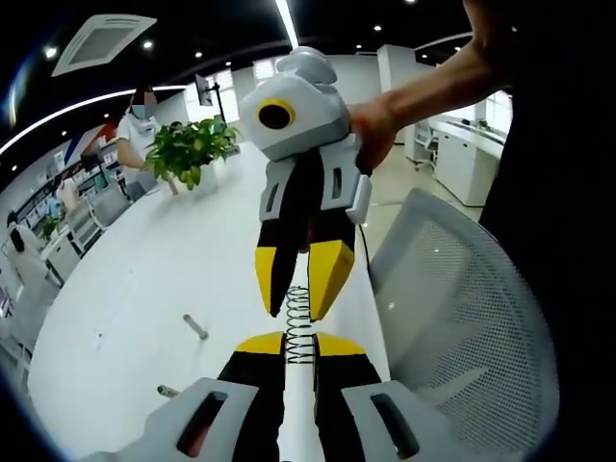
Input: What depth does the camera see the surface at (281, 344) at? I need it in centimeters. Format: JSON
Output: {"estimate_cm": 9.1}
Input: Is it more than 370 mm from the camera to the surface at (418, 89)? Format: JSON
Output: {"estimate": false}
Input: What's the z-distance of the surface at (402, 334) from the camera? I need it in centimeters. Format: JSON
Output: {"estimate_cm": 26.0}
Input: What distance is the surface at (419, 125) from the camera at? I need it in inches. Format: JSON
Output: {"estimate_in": 90.4}
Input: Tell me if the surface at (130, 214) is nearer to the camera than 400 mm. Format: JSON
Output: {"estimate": false}
